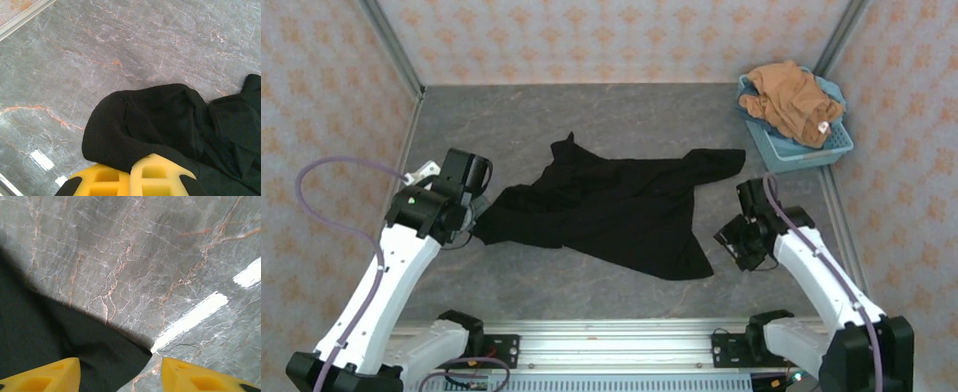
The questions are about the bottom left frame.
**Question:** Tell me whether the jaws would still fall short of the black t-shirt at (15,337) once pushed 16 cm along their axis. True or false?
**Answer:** false

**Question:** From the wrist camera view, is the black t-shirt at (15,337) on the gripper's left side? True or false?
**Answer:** true

